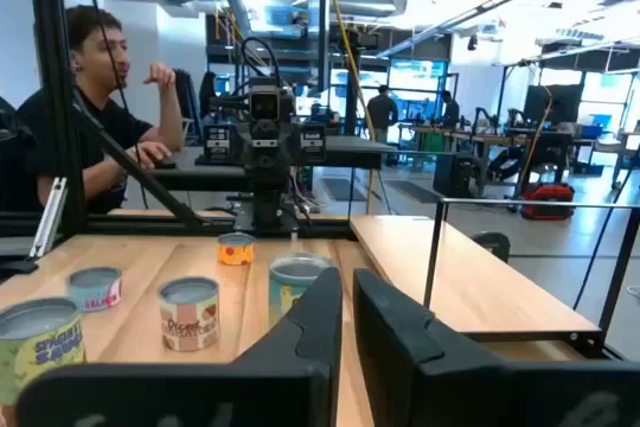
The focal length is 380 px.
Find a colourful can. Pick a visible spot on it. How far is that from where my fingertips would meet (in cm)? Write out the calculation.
Where the fingertips would meet: at (353, 281), depth ≈ 10.9 cm
Colourful can: at (190, 292), depth ≈ 41.4 cm
Forward = object depth - fingertip depth = 41.4 - 10.9 = 30.5 cm
Right of the fingertips ≈ -14.7 cm
Down from the fingertips ≈ 6.4 cm
Straight-line distance = √(forward² + right² + down²) = √(30.5² + (-14.7)² + 6.4²) = 34.5 cm
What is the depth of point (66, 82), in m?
0.653
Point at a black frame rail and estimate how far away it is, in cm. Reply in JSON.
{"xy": [587, 342], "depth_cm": 40.0}
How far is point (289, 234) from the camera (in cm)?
76.4
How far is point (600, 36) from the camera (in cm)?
462.8
